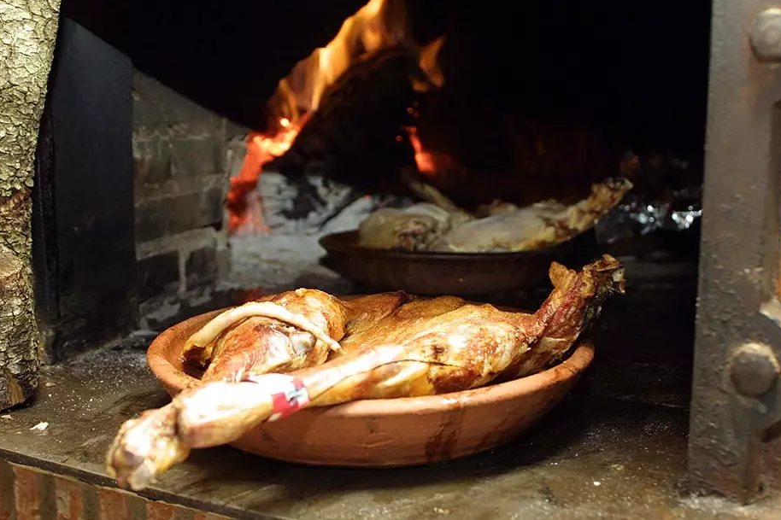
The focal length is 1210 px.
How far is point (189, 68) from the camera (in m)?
1.46
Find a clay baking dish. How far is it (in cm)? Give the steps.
Pixel: (390, 418)
Edge pixels: (168, 391), (543, 416)
Apparent size = √((543 − 168)² + (416 − 391)²) = 376 px
Actual size ≈ 32.0 cm
Distance = focal length × actual size / apparent size = 1210 × 32.0 / 376 = 103.0 cm
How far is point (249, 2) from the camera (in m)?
1.47
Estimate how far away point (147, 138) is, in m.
1.42
